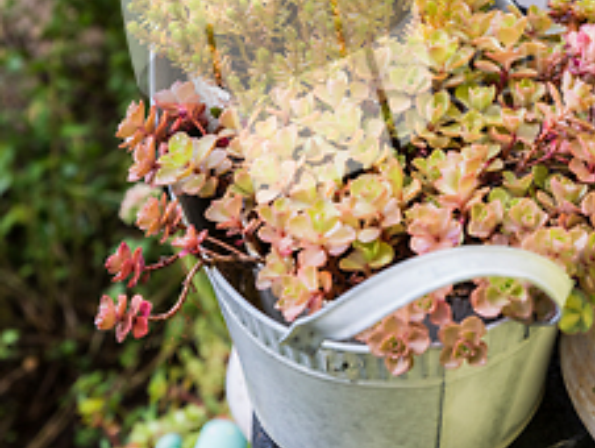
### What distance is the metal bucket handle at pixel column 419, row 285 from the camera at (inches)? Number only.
25.4

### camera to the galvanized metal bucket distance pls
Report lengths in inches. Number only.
28.2

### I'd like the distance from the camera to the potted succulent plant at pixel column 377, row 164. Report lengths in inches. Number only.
29.8

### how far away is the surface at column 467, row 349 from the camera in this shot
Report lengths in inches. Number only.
26.5

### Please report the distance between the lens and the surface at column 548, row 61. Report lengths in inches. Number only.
31.4

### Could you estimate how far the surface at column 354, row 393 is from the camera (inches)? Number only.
28.1

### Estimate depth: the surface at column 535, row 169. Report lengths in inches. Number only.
30.2

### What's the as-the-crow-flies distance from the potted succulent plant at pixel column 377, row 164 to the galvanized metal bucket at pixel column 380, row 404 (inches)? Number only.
5.5

